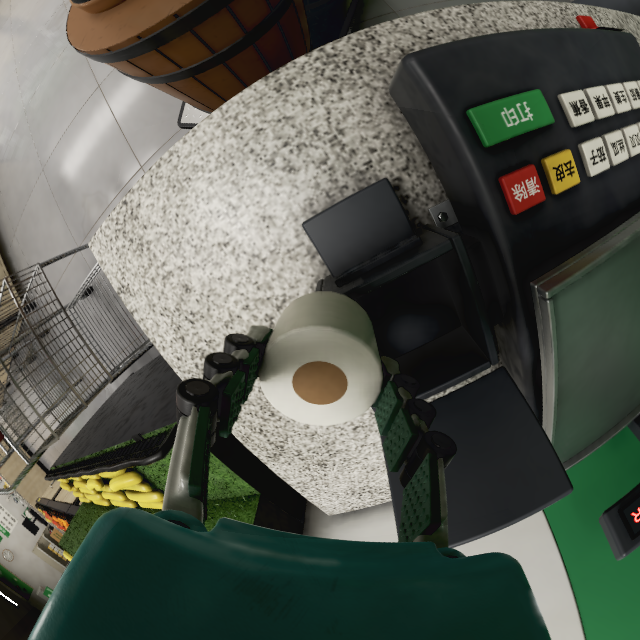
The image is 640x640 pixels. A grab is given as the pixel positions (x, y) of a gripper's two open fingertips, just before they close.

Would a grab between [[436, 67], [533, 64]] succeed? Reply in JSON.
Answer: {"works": false, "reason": "misses"}

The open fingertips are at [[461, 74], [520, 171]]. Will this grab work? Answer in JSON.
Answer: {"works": false, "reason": "blocked"}

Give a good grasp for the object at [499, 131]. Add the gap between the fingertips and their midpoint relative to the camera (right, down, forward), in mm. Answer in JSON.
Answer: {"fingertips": [[495, 85], [527, 149]], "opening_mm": 50, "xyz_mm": [132, -139, 121]}

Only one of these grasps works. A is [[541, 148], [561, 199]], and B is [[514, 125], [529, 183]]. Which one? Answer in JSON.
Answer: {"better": "A", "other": "misses"}

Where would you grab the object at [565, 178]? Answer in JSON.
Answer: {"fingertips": [[547, 138], [567, 202]]}

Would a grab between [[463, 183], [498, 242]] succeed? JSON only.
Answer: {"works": false, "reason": "misses"}

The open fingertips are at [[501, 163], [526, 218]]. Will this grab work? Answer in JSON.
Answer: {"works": true}

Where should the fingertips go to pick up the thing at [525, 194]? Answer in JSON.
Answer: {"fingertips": [[513, 158], [526, 218]]}

